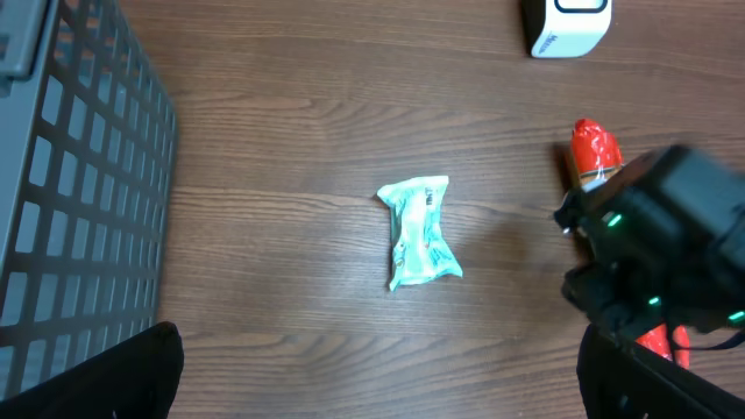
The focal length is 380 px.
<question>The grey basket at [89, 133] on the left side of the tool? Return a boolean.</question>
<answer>True</answer>
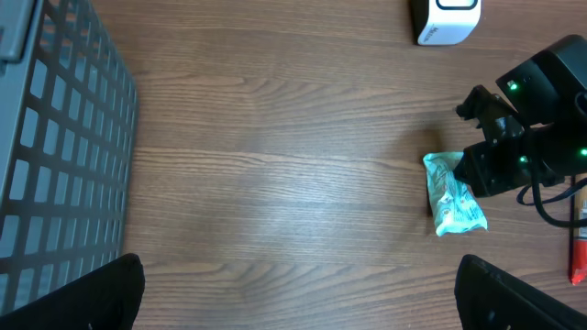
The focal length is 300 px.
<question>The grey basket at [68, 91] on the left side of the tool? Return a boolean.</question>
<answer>True</answer>
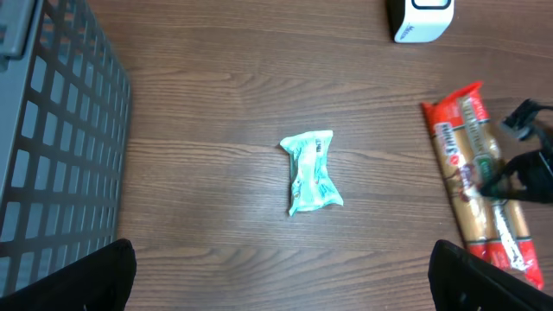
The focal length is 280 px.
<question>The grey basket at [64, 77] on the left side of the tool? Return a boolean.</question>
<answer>True</answer>
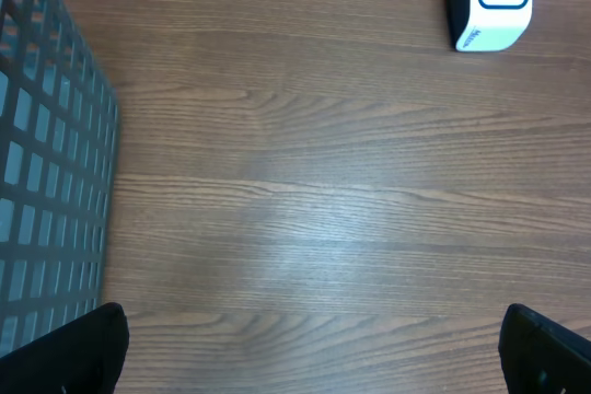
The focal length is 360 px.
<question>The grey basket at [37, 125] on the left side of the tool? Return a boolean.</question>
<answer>True</answer>
